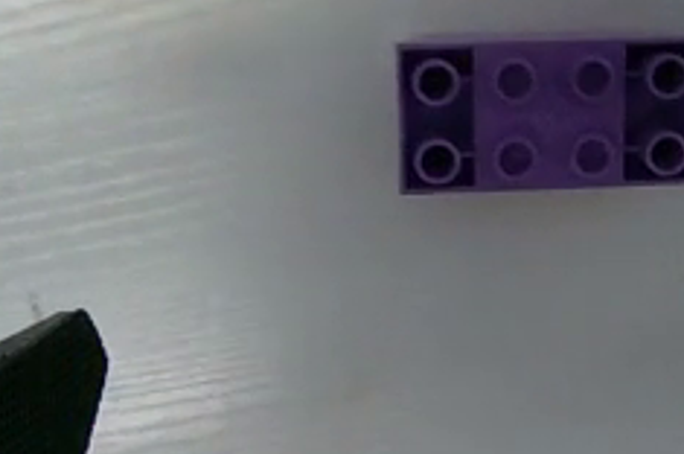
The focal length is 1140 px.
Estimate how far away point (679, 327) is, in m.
0.265
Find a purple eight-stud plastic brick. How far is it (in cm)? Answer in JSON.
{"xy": [499, 114], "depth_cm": 23.3}
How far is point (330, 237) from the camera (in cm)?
25.2
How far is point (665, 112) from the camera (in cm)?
23.8
